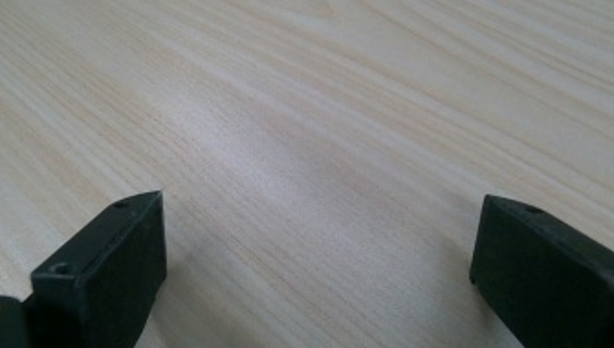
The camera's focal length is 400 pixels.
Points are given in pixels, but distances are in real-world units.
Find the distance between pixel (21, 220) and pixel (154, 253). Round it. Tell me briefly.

approx 0.05 m

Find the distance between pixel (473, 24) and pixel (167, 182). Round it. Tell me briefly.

approx 0.13 m

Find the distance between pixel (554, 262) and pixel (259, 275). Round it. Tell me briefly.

approx 0.06 m

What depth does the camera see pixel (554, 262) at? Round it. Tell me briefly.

Roughly 0.07 m from the viewpoint.

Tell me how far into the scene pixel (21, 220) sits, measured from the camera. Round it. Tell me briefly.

0.10 m or so.

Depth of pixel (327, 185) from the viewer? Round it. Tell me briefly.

That's 0.12 m.

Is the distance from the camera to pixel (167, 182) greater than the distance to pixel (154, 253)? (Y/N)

Y.

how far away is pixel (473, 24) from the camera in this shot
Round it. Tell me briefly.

I'd estimate 0.16 m.

